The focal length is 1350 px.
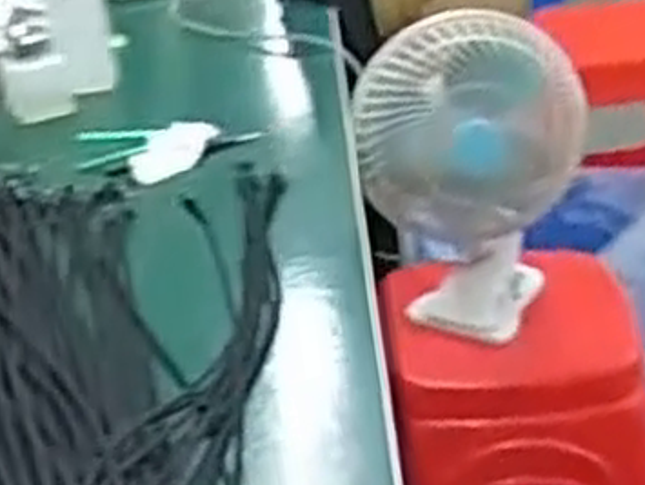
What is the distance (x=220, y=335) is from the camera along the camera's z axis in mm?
866

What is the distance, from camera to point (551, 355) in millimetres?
1331

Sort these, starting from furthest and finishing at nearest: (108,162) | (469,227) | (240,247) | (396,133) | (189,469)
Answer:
(469,227) → (396,133) → (108,162) → (240,247) → (189,469)

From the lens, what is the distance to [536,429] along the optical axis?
1.34 meters

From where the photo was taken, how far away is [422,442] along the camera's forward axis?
1362mm

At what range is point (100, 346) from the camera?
2.799ft

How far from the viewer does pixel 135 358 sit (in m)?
0.85

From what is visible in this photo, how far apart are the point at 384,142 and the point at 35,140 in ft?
1.11

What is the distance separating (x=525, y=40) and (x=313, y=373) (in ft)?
1.40

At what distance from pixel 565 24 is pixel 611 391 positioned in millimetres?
973

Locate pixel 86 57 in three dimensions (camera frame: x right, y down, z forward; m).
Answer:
(-0.221, -0.173, 1.289)

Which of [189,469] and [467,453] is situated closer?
[189,469]

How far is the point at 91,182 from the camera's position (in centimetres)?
108.8

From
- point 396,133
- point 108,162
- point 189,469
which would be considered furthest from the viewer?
point 396,133

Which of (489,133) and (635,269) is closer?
(489,133)

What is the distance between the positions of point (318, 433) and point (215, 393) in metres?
0.63

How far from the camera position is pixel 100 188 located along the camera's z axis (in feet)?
3.54

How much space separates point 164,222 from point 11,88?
0.32 m

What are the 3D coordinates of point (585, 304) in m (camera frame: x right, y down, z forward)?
(0.262, 0.061, 1.337)

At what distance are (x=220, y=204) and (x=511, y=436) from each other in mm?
462

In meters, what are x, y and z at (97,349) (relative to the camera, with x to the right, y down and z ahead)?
(-0.140, 0.067, 0.846)

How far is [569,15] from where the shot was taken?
214.0cm

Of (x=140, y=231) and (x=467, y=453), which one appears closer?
(x=140, y=231)
